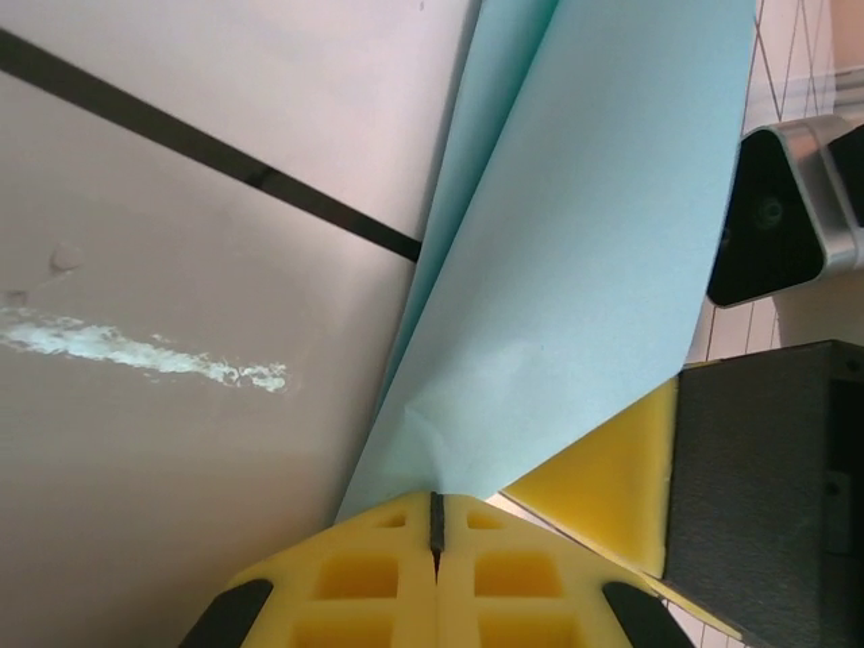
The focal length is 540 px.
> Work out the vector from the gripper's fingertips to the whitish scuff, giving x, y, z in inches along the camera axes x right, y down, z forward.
(-1.7, -1.3, -1.5)
